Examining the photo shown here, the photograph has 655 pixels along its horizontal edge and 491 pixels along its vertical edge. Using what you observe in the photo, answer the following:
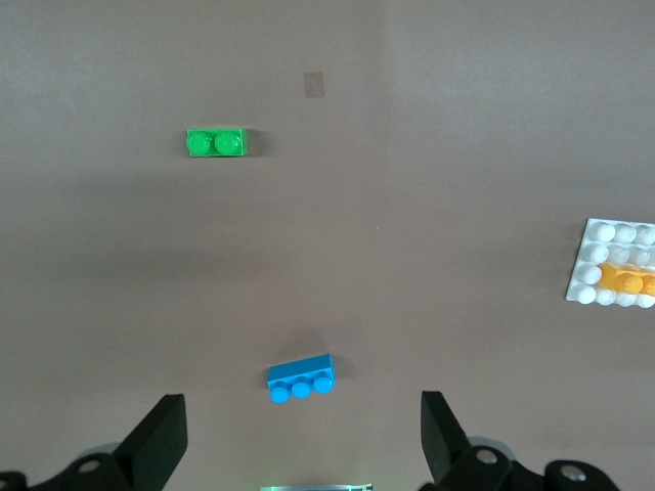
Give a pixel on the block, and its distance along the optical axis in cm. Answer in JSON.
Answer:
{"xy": [626, 279], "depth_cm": 53.2}

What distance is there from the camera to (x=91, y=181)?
0.503m

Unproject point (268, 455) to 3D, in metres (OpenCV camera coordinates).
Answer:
(-0.101, 0.336, 0.644)

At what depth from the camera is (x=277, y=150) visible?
50.7 centimetres

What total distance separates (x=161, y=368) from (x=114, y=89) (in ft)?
1.268

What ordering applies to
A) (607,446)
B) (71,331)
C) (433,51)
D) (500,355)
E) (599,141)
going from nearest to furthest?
(433,51) → (599,141) → (71,331) → (500,355) → (607,446)

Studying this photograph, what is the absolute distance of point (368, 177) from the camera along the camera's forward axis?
523 mm

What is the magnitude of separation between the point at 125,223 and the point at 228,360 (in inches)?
9.53

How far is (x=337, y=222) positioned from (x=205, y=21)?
288mm

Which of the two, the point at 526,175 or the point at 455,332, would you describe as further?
the point at 455,332

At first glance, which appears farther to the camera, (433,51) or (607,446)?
(607,446)

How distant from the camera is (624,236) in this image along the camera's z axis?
1.814 ft

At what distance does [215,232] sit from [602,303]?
1.865 ft

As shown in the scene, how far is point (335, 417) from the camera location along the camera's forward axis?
0.629 metres

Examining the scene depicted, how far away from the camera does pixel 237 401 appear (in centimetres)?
60.9

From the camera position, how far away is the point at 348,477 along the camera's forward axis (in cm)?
66.7

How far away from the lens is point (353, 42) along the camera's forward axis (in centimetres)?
47.5

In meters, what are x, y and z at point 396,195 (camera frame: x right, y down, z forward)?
(0.088, -0.073, 0.532)
